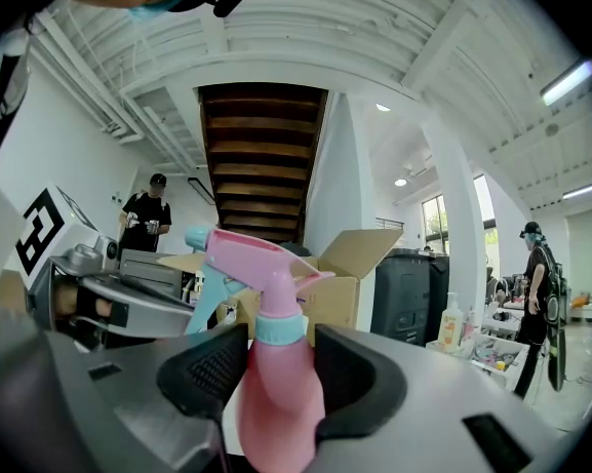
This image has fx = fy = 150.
Q: Between the spot at pixel (x=318, y=211) and the spot at pixel (x=323, y=299), what's the distance (metres)? A rough figure will do.
A: about 1.4 meters
Q: Between the spot at pixel (x=380, y=285) and the spot at pixel (x=237, y=224), what's the distance (metres)? A rough figure will do.
A: about 2.0 meters
Q: Between the spot at pixel (x=333, y=110) and the spot at pixel (x=297, y=132), what's the distance (metres)? A rough figure will do.
A: about 0.5 meters
